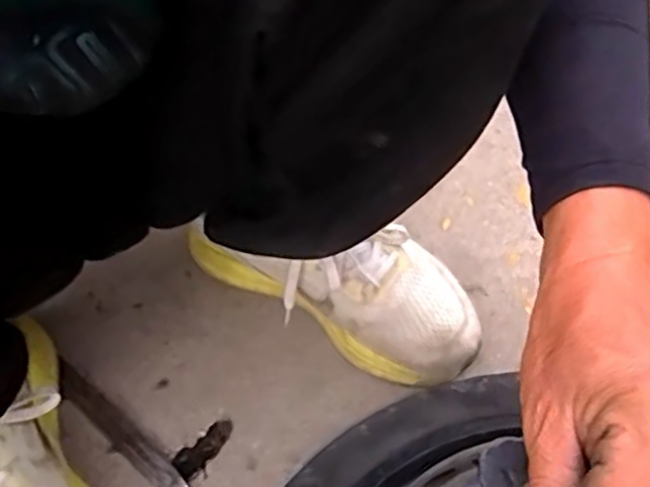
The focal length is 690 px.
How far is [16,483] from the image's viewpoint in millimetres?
445

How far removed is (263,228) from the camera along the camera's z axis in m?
0.467

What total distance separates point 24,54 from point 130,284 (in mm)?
377

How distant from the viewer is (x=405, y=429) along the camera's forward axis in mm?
432

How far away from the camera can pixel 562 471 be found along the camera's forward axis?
0.715ft

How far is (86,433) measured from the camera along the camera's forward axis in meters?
0.543

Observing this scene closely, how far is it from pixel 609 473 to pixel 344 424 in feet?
1.135

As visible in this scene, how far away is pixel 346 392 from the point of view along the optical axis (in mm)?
539

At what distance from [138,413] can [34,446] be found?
0.086 m

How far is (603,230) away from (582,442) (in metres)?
0.088

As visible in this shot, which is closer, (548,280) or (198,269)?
(548,280)

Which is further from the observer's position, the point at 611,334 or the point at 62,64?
the point at 62,64

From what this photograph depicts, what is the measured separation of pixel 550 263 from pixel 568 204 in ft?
0.087

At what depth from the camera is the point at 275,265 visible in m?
0.521

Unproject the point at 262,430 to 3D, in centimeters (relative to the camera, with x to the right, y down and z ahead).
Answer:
(-4.6, 14.4, 52.9)

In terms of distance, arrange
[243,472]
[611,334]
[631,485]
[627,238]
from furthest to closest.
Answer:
[243,472], [627,238], [611,334], [631,485]

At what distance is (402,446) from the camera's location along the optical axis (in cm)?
42.5

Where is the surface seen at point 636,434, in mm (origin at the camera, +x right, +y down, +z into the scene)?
(95, 58, 194)

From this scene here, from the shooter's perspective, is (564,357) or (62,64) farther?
(62,64)

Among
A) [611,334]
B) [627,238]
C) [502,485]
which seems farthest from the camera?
[502,485]

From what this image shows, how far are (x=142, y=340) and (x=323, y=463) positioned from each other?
228mm

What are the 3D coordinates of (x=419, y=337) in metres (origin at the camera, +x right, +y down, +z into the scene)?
(0.071, 0.071, 0.506)

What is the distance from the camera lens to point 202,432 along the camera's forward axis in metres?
0.529
